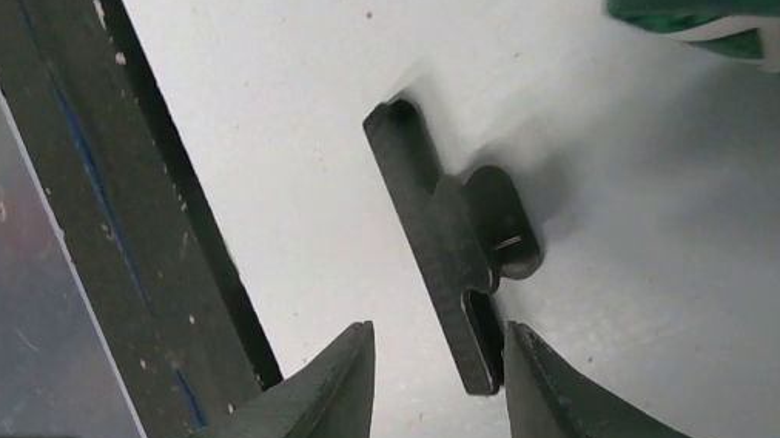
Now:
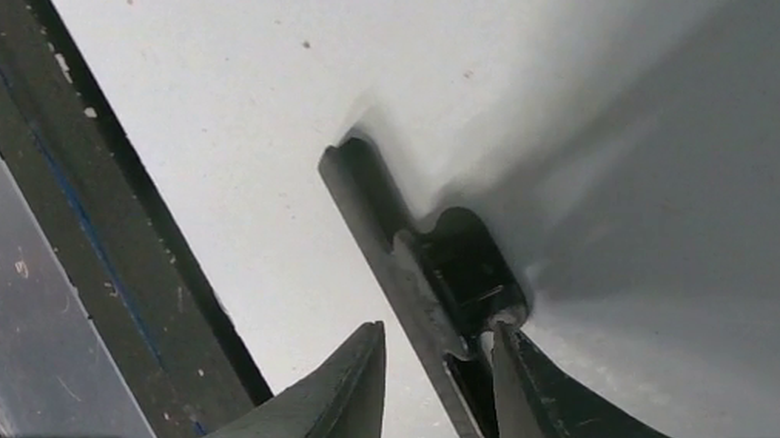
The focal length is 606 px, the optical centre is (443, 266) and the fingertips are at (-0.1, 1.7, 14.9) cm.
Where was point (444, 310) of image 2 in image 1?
[471, 249]
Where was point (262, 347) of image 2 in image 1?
[265, 295]
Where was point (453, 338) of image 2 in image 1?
[476, 274]
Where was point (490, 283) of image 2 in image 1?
[510, 233]
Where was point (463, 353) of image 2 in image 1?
[481, 287]
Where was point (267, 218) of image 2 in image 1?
[296, 169]
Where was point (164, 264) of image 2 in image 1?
[172, 210]
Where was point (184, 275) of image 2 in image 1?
[193, 221]
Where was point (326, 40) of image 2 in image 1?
[389, 13]
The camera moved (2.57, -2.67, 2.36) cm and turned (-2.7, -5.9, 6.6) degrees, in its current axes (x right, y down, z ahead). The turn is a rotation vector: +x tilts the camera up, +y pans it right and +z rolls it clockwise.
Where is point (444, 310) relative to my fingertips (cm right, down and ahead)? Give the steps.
In image 1: (471, 249)
Lens distortion: small
With the camera's turn undone = (471, 249) rotated by (2.7, 5.9, -6.6) degrees = (530, 213)
Parallax in y = 213 − 310 = -97 px
Pixels from centre = 213 − 266 = -53 px
Depth = (focal length × move down − pixels from centre × move ahead) ÷ parallax = (606 × (-2.67) − (-53) × 2.36) ÷ (-97) = (-1618.02 − (-125.08)) ÷ (-97) = -1492.94 ÷ (-97) = 15.4 cm
Right of the camera = (x − centre x) × depth ÷ focal length = (444 − 443) × 15.4 ÷ 606 = 0.0 cm
Down from the camera = (y − centre y) × depth ÷ focal length = (310 − 266) × 15.4 ÷ 606 = 1.1 cm
Offset = (right, down, depth) − fingertips = (0.0, 1.1, 15.4) − (-0.1, 1.7, 14.9) = (0.1, -0.6, 0.5) cm
Between the fingers? maybe
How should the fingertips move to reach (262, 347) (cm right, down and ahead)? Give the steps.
In image 1: (265, 295)
Lens distortion: small
With the camera's turn undone = (265, 295) rotated by (2.7, 5.9, -6.6) degrees = (334, 282)
Parallax in x = 334 − 262 = 72 px
Pixels from centre = 334 − 443 = -109 px
Depth = (focal length × move right − pixels from centre × move ahead) ÷ parallax = (606 × 2.57 − (-109) × 2.36) ÷ 72 = (1557.42 − (-257.24)) ÷ 72 = 1814.66 ÷ 72 = 25.2 cm
Right of the camera = (x − centre x) × depth ÷ focal length = (262 − 443) × 25.2 ÷ 606 = -7.5 cm
Down from the camera = (y − centre y) × depth ÷ focal length = (347 − 266) × 25.2 ÷ 606 = 3.4 cm
Offset = (right, down, depth) − fingertips = (-7.5, 3.4, 25.2) − (-0.1, 1.7, 14.9) = (-7.4, 1.7, 10.3) cm
Between the fingers? no
